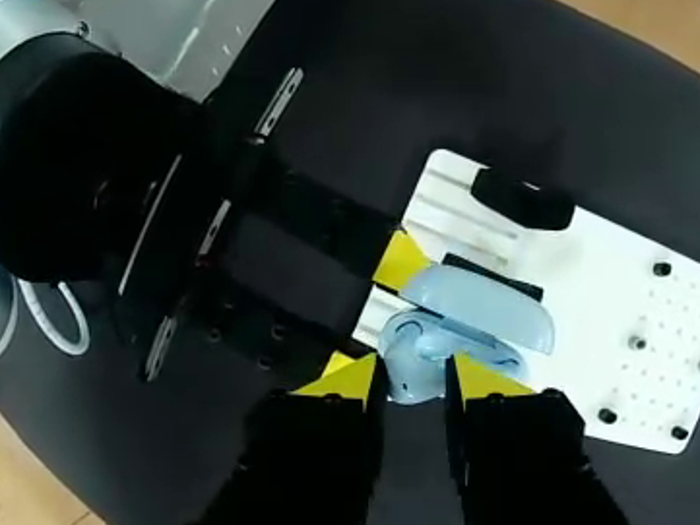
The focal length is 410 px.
Please report the distance between the lens and point (415, 506).
Answer: 278 mm from the camera.
Please report the distance between the lens and point (664, 49).
Answer: 908 mm from the camera.
Please report the distance between the lens and point (332, 101).
Answer: 304 mm from the camera.
Please report the distance between the lens and point (355, 247).
Answer: 131 mm from the camera.
